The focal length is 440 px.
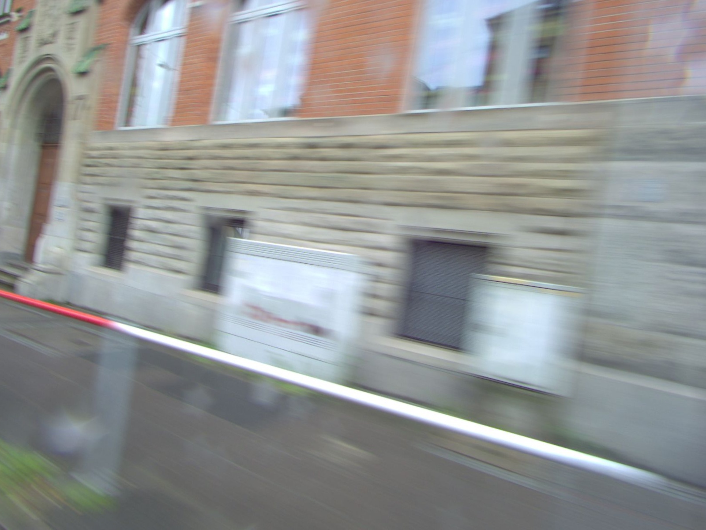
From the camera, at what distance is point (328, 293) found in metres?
5.12

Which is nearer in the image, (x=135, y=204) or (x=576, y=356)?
(x=576, y=356)

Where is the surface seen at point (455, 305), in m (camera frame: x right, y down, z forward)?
(1.23, 0.47, 5.27)

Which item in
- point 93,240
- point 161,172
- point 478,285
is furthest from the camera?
point 93,240

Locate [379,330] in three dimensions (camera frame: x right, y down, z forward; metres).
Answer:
(0.32, 0.78, 5.36)

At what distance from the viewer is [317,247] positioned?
5.96 m

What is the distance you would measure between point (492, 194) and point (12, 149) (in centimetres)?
1213

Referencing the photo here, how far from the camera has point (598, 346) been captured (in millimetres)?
4105

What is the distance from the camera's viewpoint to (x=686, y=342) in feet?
12.8

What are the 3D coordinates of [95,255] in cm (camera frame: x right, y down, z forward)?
(-530, -20, 877)

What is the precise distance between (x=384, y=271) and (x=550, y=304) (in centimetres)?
197

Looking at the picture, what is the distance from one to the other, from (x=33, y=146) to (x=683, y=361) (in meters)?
14.0

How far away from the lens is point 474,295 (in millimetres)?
5204

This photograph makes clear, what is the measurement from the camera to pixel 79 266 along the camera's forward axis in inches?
345

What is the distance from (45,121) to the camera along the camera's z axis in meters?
11.3

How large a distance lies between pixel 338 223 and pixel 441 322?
1808mm

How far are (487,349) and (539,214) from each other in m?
1.46

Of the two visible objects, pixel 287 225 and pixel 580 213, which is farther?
pixel 287 225

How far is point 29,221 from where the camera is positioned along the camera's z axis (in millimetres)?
11322

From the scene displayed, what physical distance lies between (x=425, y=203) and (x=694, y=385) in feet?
9.91

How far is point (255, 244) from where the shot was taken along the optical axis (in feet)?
21.2

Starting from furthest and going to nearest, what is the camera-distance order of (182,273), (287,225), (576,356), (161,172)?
(161,172) → (182,273) → (287,225) → (576,356)

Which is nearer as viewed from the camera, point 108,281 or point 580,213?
point 580,213
